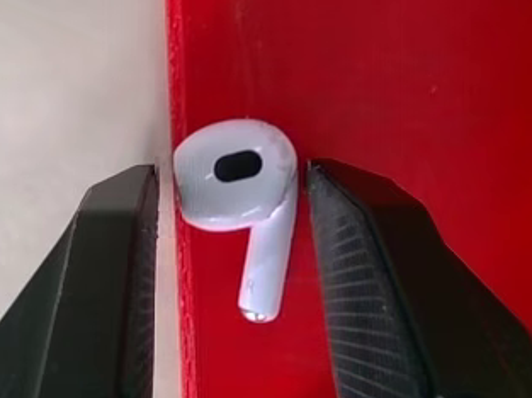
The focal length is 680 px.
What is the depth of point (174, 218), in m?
0.102
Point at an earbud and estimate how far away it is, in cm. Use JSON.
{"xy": [237, 164], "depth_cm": 9.2}
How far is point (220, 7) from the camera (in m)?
0.099
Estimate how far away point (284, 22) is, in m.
0.100
